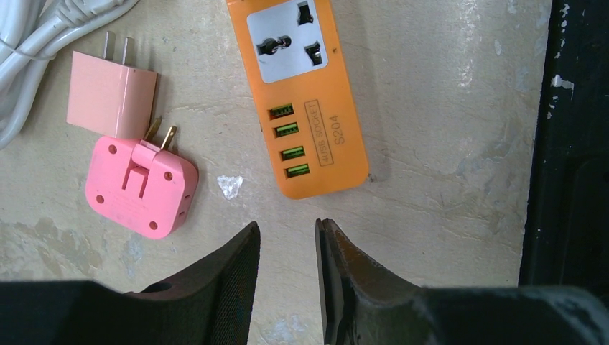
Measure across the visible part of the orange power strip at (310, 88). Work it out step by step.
Actual span ≈ 4.8 cm
Edge pixels: (254, 102), (348, 79)
Span in pixels = √((348 - 254)² + (102 - 79)²) = 97 px
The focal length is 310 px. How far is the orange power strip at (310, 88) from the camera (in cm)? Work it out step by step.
Distance = focal length · actual span / span in pixels = 310 · 4.8 / 97 = 15.3 cm
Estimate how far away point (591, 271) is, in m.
0.169
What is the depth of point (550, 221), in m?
0.173
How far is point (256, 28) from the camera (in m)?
0.149
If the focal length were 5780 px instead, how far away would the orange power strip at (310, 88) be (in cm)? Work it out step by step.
Distance = focal length · actual span / span in pixels = 5780 · 4.8 / 97 = 286.0 cm
